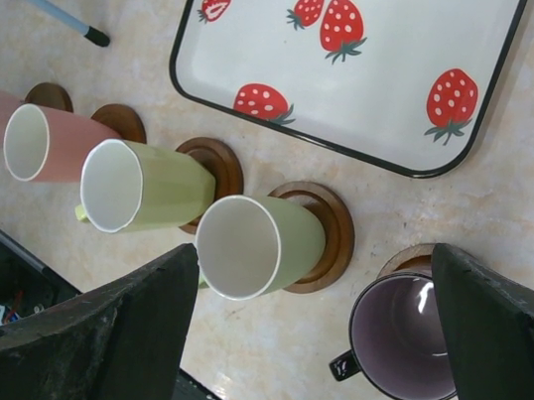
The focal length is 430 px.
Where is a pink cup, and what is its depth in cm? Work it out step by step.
Pixel: (52, 136)
Endpoints: (52, 181), (67, 112)
Span in the image = sqrt((67 - 52)^2 + (181 - 112)^2) = 71 px
Actual span: about 7.7 cm
Distance from the camera = focal length * actual span / span in the image = 430 * 7.7 / 71 = 46.6 cm
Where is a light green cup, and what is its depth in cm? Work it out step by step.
Pixel: (145, 185)
Endpoints: (139, 229), (154, 148)
Span in the image = sqrt((154 - 139)^2 + (229 - 148)^2) = 82 px
Actual span: about 7.4 cm
Distance from the camera = focal length * actual span / span in the image = 430 * 7.4 / 82 = 38.8 cm
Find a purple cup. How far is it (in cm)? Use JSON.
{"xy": [397, 353], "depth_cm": 34.3}
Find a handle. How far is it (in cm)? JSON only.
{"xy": [344, 366], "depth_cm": 31.9}
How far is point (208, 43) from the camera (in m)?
0.49
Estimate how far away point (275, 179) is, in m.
0.45
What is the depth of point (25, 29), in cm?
65.1
